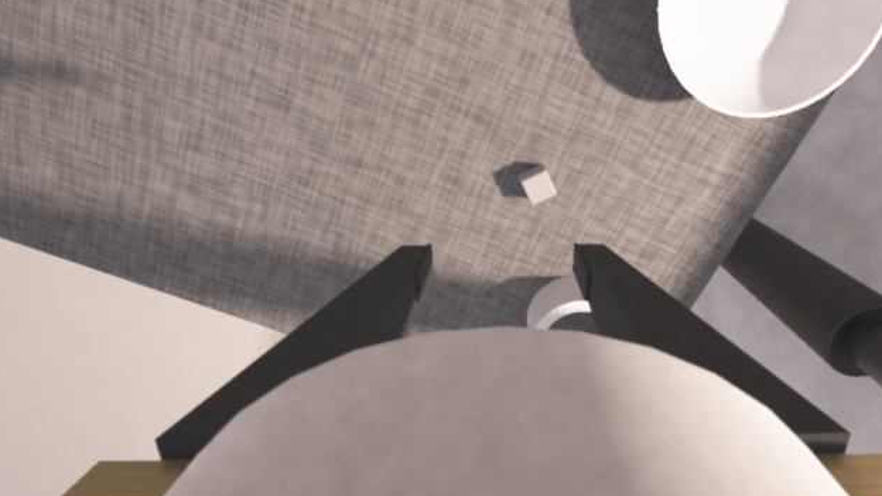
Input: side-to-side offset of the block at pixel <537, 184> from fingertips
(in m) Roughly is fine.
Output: 0.03 m right.
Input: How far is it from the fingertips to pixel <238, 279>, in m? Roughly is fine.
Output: About 0.41 m.
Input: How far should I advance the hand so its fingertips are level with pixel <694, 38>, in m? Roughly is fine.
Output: About 0.26 m.
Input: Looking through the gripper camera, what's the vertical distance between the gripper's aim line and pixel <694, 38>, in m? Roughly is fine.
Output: 0.08 m up.
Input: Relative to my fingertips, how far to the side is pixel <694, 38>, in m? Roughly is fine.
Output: 0.16 m right.
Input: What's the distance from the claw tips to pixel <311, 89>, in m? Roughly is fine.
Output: About 0.32 m.
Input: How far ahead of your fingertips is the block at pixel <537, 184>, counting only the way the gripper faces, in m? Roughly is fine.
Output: About 0.25 m.
